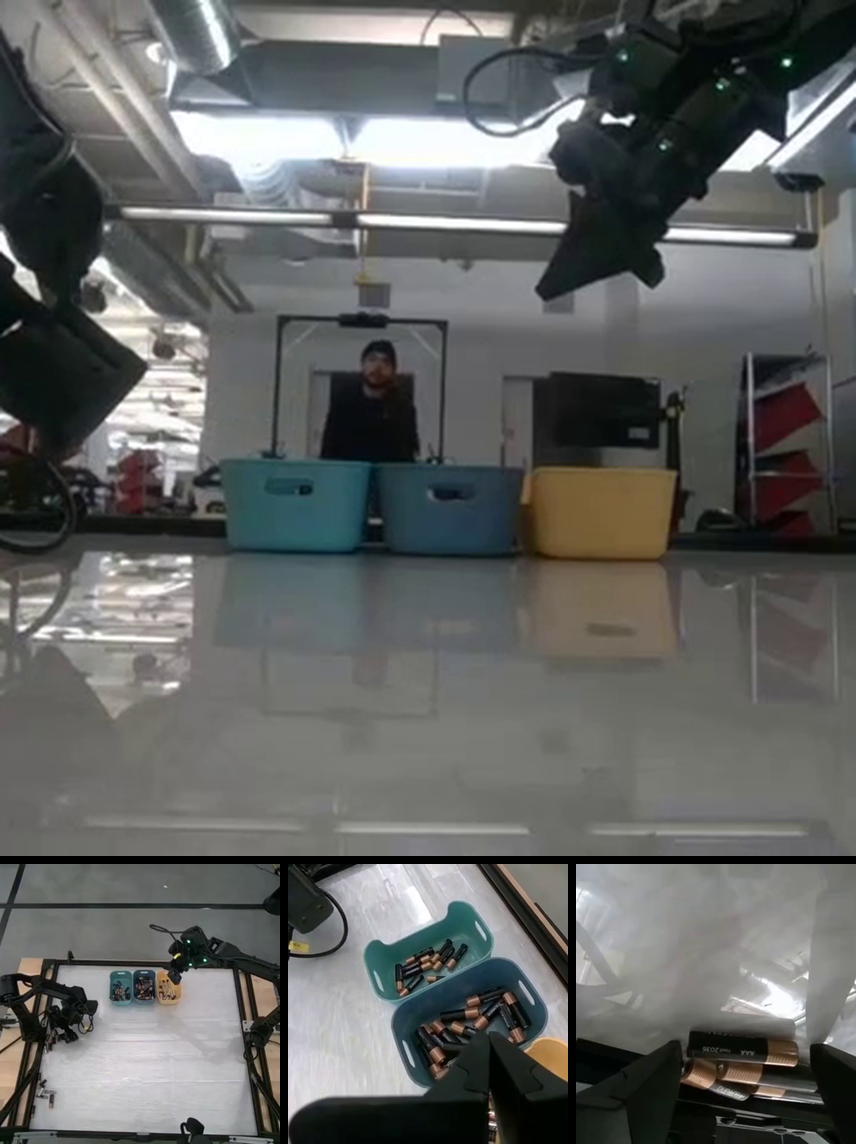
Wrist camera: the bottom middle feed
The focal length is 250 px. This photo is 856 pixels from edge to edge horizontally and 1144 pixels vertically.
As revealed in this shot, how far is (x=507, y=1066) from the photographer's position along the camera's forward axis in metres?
0.070

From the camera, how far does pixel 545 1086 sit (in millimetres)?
58

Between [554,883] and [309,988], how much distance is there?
5.066 ft

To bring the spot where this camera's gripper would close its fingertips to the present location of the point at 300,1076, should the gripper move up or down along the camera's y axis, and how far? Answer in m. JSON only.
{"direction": "down", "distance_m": 0.079}

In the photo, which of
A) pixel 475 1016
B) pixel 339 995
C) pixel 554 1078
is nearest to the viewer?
pixel 554 1078

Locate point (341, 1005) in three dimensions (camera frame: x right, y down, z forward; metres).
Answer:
(-0.124, 0.002, 0.389)

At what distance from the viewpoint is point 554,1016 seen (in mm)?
292

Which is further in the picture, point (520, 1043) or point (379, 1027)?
point (379, 1027)

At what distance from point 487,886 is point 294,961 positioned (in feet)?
1.136

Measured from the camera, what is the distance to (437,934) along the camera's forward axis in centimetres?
36.5

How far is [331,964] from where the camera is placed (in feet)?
1.401

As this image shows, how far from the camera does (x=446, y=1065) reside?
286mm

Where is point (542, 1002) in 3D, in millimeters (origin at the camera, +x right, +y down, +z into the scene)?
(118, -1, 244)

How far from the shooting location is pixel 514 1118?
6.5 cm

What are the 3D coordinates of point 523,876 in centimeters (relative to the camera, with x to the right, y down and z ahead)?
(60.0, -80.8, 150.3)

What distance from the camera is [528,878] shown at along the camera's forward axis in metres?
1.483

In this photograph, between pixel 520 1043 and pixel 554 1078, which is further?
pixel 520 1043

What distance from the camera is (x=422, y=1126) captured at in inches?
1.35

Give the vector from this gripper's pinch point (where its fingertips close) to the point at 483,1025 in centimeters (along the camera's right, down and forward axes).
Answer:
(4.3, 0.8, 19.4)

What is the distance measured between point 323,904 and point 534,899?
1393 millimetres

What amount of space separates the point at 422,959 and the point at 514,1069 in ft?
1.020

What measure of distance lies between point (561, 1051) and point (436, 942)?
230 mm

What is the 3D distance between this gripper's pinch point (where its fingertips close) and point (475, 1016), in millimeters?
204

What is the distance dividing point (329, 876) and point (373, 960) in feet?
0.960

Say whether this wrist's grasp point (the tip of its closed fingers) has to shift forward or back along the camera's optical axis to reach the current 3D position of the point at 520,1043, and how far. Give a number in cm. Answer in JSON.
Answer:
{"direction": "forward", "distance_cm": 17.2}

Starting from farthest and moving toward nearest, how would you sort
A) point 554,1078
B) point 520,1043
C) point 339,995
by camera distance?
1. point 339,995
2. point 520,1043
3. point 554,1078

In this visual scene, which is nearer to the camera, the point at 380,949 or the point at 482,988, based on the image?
the point at 482,988
